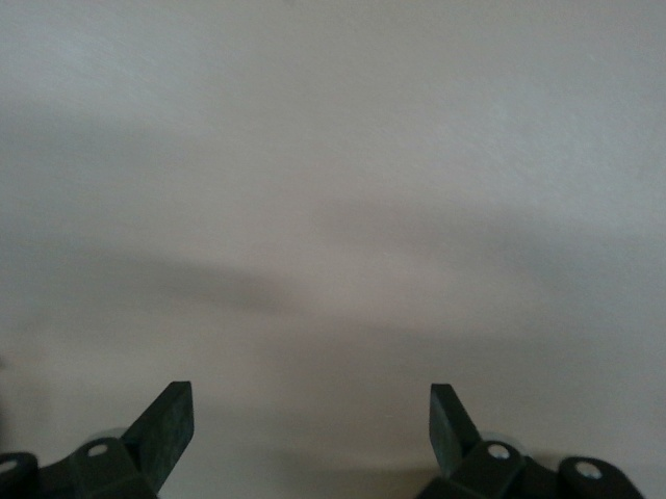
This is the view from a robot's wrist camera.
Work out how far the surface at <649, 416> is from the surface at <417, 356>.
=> Roughly 0.199 meters.
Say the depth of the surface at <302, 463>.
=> Roughly 0.311 meters.
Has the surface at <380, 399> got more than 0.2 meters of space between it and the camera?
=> Yes.
